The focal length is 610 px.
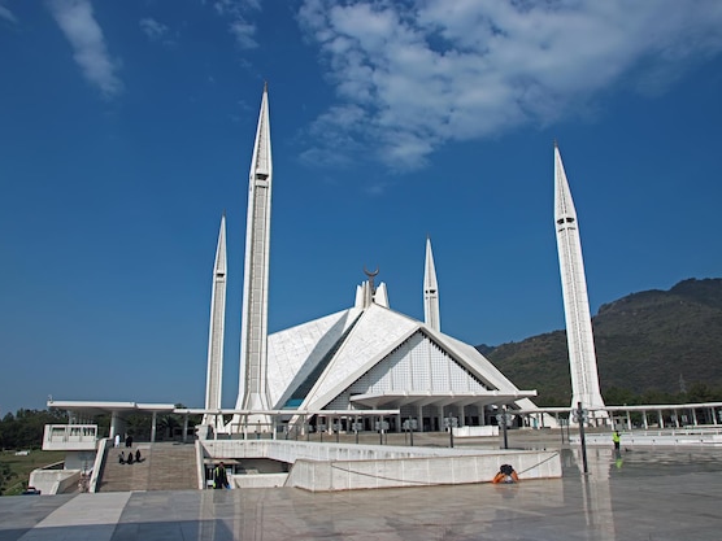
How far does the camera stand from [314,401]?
35198 mm

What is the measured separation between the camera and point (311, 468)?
856cm

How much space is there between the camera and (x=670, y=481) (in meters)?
8.96

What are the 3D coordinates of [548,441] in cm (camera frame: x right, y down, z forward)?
(839, 767, 2728)

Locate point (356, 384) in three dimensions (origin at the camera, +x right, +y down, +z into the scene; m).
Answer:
(-0.28, 6.98, 37.41)

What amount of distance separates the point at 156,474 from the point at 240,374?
12156 mm

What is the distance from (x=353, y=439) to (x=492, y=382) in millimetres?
13774

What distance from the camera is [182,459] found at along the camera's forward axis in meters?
21.9

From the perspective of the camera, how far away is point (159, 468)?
20.6 metres

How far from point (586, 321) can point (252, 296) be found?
880 inches

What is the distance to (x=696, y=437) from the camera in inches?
877

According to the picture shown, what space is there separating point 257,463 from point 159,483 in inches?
298

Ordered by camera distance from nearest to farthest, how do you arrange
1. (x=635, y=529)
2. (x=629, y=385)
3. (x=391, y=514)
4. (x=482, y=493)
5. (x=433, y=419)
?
(x=635, y=529), (x=391, y=514), (x=482, y=493), (x=433, y=419), (x=629, y=385)

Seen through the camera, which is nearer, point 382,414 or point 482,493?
point 482,493

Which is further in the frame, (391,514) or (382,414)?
(382,414)

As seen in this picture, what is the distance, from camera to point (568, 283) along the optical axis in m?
41.9

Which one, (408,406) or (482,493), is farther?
(408,406)

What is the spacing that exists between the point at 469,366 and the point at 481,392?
2.53 m

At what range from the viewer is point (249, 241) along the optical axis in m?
34.0

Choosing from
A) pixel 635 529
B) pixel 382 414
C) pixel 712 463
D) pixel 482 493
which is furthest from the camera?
pixel 382 414

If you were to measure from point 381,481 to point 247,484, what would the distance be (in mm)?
5489

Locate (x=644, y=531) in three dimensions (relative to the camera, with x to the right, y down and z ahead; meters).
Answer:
(2.40, 2.21, 5.14)

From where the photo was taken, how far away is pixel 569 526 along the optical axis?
5.49 metres
